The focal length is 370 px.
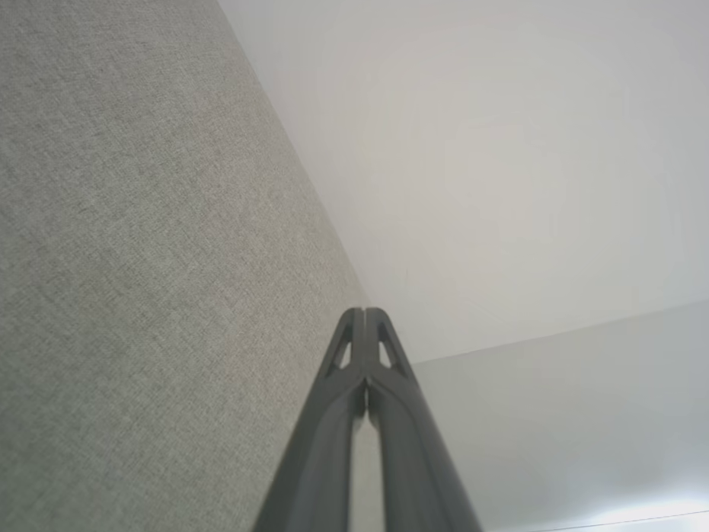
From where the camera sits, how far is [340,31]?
21.74 inches

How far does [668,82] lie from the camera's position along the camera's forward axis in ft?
1.506

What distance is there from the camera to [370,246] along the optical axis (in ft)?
2.417

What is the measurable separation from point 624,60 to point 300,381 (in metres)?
0.559

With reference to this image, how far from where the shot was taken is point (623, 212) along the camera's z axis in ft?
1.917

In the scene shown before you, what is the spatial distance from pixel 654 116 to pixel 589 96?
0.099 meters

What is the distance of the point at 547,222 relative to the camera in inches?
25.50

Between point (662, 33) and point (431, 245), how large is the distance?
0.453m

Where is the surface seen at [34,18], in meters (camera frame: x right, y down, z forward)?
(-0.150, -0.116, 0.167)

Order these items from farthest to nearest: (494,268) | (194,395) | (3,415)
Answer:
1. (494,268)
2. (194,395)
3. (3,415)

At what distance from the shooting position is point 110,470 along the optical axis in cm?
15.0

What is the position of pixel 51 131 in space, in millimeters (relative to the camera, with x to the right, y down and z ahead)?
(-132, -59, 161)

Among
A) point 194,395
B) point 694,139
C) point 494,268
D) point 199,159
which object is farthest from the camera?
point 494,268

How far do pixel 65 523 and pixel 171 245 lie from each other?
0.410 ft

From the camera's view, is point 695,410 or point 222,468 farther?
point 695,410

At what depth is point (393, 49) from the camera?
0.551 meters

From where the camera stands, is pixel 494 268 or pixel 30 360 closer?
pixel 30 360

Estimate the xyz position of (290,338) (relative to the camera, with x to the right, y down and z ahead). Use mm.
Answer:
(-46, 53, 277)

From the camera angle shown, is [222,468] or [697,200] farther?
[697,200]

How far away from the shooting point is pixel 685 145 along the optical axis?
50.3 cm

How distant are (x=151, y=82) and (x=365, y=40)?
0.425m

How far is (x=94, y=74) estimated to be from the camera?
7.46 inches
